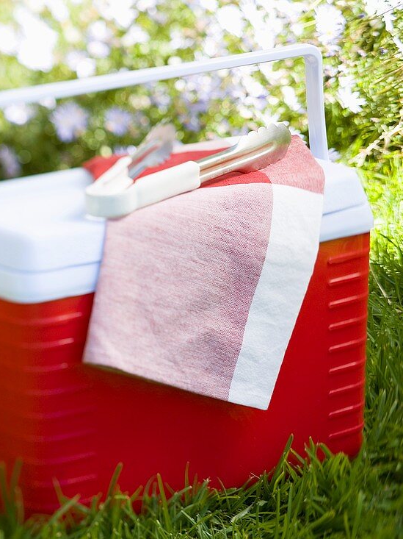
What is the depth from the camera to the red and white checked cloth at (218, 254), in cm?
194.7
